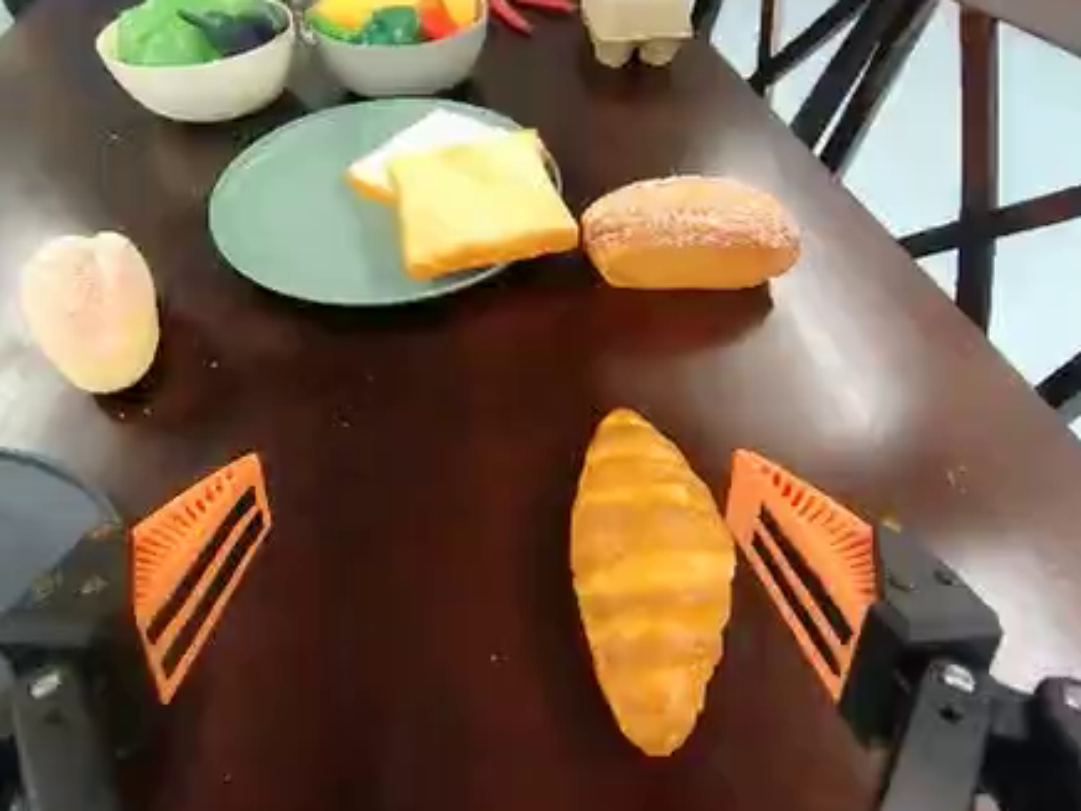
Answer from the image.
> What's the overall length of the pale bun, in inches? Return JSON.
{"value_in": 3.6}
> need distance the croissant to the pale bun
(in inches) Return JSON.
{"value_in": 12.2}
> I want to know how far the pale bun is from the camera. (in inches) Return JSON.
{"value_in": 12.3}
